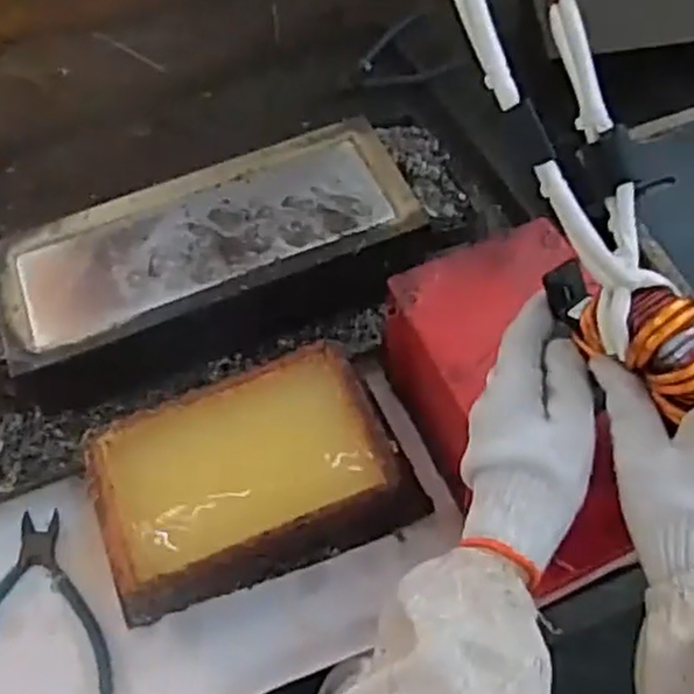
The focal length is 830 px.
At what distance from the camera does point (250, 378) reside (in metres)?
0.625

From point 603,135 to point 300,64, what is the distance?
1.788ft

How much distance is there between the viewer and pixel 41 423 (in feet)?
2.262

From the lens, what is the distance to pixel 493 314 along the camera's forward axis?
573 millimetres

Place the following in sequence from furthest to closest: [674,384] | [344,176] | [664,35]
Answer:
[664,35] → [344,176] → [674,384]

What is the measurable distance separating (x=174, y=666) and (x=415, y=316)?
11.48 inches

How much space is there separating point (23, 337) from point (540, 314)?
0.388 m

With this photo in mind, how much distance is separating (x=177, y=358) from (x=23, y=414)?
13.4 cm

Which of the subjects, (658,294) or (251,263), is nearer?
(658,294)

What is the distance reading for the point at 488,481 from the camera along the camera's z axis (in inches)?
18.21

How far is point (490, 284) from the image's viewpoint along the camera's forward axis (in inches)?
23.12

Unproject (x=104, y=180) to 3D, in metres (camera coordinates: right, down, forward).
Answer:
(-0.238, -0.164, 0.815)

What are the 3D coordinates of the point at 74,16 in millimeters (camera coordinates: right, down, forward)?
(-324, -392, 983)

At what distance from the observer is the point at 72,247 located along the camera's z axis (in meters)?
0.680

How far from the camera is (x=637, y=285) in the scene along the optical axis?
435mm

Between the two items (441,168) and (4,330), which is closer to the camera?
(4,330)

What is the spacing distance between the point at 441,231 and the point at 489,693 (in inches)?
15.22

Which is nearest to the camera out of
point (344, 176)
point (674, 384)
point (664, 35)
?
point (674, 384)

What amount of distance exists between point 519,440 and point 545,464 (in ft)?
0.061

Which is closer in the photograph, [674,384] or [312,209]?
[674,384]

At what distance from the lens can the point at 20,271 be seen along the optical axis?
66.9 centimetres

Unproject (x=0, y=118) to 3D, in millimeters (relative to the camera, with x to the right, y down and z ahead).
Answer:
(-378, -249, 905)

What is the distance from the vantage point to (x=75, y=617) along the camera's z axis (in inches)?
23.67
